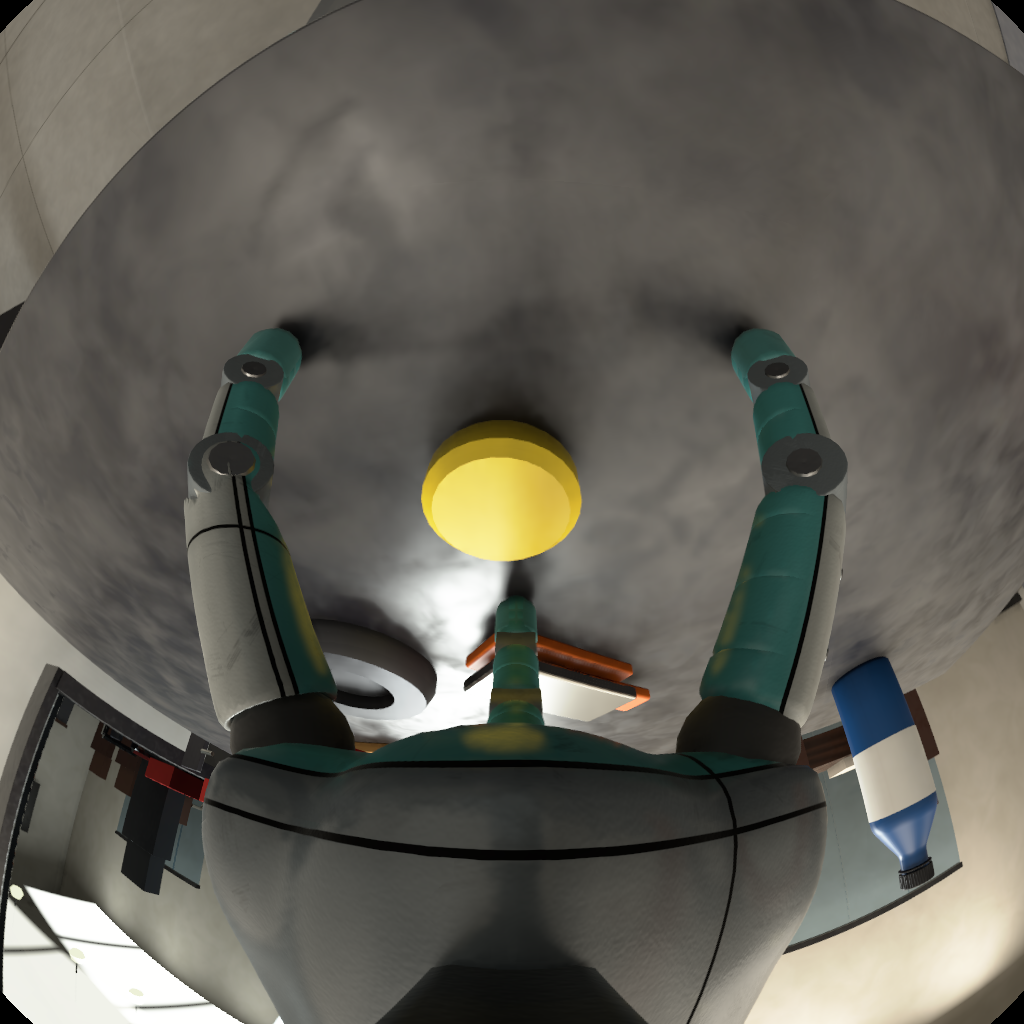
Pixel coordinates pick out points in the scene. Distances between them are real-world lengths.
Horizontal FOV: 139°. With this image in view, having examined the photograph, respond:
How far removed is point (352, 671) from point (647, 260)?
23.3 centimetres

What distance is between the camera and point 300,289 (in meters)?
0.100

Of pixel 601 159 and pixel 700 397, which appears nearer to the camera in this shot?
pixel 601 159

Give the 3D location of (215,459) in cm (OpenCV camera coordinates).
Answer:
(-5.4, -1.0, 6.3)

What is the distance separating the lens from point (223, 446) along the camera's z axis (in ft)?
0.217

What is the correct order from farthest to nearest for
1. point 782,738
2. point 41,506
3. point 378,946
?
1. point 41,506
2. point 782,738
3. point 378,946

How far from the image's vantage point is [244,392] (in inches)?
3.11

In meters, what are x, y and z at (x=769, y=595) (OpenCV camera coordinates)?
(0.038, 0.012, 0.054)

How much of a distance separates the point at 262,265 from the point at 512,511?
10.9 centimetres

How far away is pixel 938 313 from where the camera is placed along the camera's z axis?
8.7 centimetres

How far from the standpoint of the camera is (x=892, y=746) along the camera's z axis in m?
0.205

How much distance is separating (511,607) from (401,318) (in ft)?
0.406

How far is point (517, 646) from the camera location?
0.521 feet

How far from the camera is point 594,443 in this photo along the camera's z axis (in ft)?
0.446

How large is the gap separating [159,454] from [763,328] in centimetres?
23.4

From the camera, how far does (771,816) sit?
0.031 meters

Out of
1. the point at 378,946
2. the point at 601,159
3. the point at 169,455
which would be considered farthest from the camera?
the point at 169,455

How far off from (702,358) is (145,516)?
10.19 inches

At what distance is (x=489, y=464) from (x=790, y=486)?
0.080m

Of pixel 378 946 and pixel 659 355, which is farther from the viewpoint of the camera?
pixel 659 355

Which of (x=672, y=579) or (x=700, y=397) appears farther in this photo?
(x=672, y=579)

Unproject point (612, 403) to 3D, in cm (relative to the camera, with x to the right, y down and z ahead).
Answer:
(3.1, -3.4, 12.6)

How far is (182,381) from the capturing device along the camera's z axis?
0.116 m
